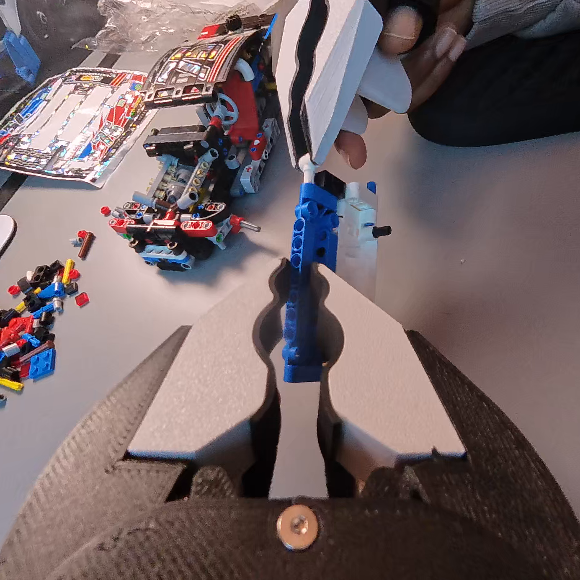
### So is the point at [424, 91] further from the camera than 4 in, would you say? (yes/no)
Yes.

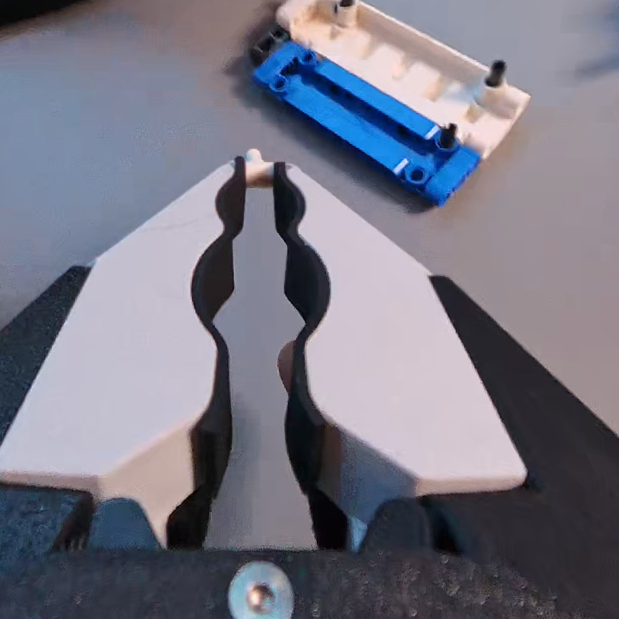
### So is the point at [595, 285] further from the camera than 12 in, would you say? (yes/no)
No.

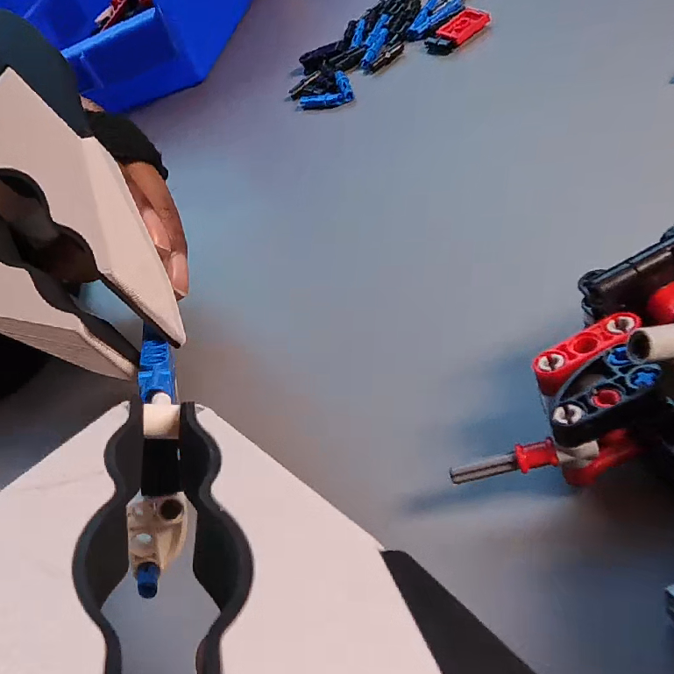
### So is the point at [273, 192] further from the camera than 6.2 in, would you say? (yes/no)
Yes.

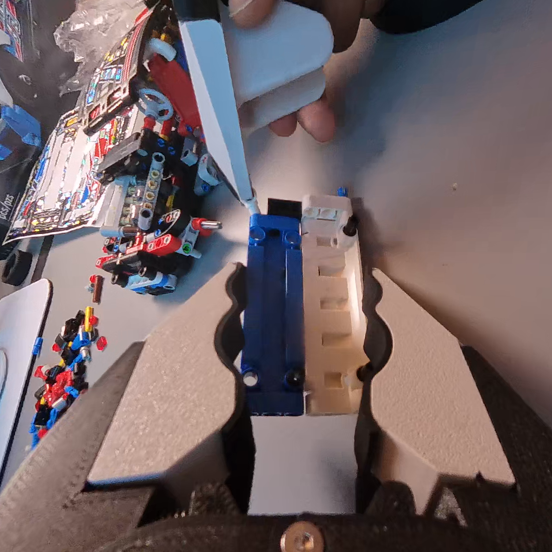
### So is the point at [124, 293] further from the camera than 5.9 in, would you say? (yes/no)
Yes.

